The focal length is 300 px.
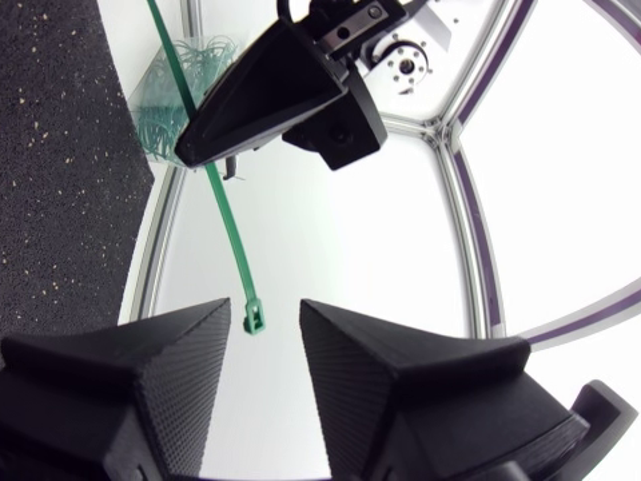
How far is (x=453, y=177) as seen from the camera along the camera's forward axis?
2.696ft

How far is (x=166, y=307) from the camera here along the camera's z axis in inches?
21.44

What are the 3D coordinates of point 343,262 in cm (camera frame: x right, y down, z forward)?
(5.2, 4.9, 67.4)

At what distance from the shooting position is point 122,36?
28.9cm

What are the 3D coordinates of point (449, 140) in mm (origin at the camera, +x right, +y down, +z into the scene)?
(421, -306, 873)

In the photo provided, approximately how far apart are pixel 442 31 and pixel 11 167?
0.383 metres

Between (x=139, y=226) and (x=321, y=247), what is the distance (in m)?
0.383

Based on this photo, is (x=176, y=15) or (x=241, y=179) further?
(x=241, y=179)

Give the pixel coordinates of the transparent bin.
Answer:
(175, 92)

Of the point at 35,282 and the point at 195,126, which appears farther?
the point at 35,282

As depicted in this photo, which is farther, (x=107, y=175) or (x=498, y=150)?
(x=498, y=150)

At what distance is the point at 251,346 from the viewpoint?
55.4 cm

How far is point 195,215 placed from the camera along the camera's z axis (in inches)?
25.34

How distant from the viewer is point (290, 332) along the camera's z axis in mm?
584

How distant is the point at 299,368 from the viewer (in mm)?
558

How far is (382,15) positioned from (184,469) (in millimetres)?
187

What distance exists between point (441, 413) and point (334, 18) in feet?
0.528

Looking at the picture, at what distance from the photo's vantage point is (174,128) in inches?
16.16
